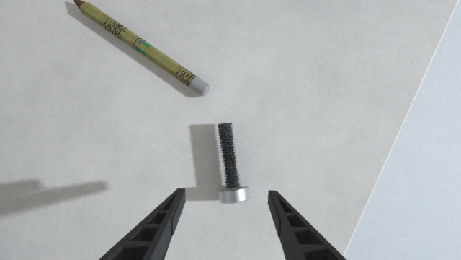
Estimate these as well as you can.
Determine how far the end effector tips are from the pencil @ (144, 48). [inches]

About 5.6 in from the pencil @ (144, 48).

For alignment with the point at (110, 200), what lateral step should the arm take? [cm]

It's 9.3 cm to the left.

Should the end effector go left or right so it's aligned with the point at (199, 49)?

Left, judging by the image.

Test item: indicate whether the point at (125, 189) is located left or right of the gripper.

Pretty sure it's left.

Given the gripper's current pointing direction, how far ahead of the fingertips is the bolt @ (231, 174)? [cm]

Looks like 5.8 cm.

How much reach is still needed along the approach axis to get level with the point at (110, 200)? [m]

Roughly 0.072 m.

